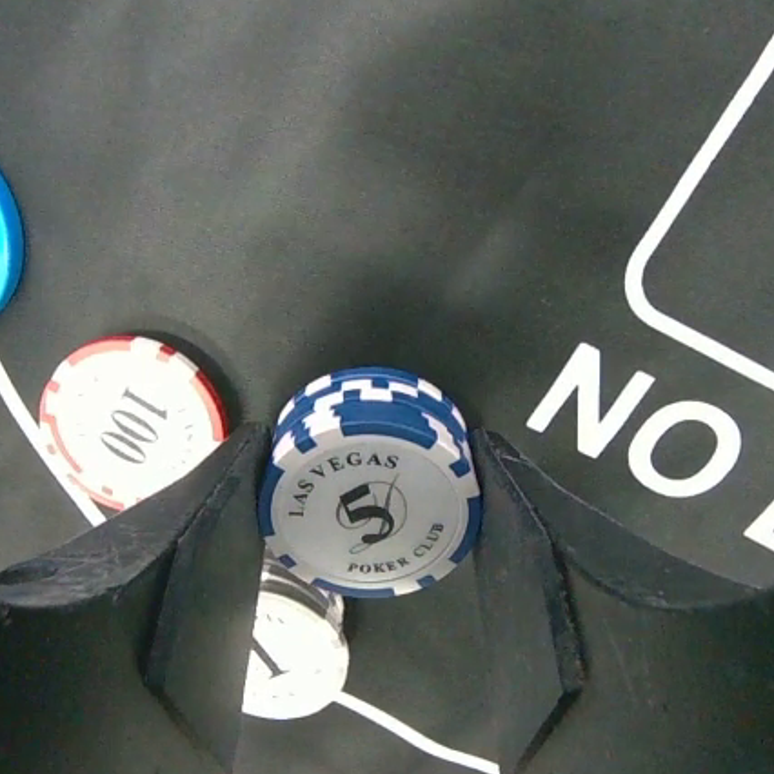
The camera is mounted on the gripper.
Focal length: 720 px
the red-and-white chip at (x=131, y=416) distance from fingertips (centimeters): 5
